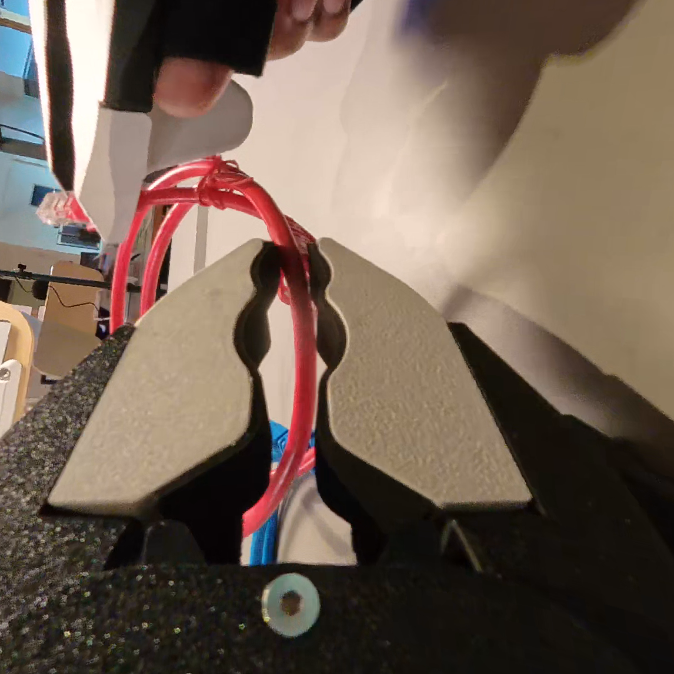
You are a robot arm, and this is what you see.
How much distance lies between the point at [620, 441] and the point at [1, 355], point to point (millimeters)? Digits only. 516
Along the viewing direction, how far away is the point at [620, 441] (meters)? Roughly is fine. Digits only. 0.11
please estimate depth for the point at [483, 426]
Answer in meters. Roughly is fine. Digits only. 0.08
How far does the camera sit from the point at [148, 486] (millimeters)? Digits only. 66
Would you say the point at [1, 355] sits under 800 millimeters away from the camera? yep
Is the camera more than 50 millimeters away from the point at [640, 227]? yep
